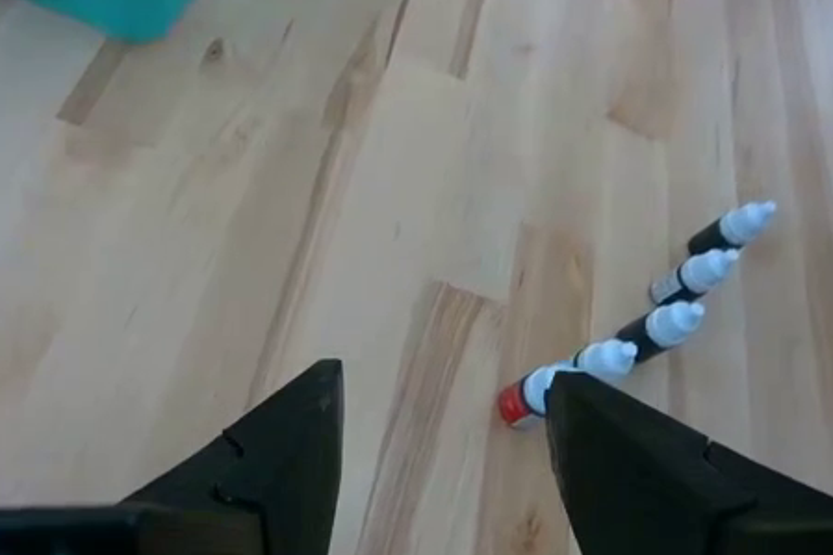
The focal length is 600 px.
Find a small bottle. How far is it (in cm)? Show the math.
Location: (702, 271)
Edges: (657, 304), (733, 250)
Apparent size = sqrt((733 - 657)^2 + (304 - 250)^2) = 93 px
Actual size ≈ 4.4 cm
Distance = focal length * actual size / apparent size = 600 * 4.4 / 93 = 28.4 cm
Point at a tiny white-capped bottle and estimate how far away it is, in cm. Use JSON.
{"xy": [657, 333], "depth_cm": 26.1}
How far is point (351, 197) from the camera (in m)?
0.283
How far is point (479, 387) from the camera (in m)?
0.261
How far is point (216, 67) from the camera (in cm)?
29.4
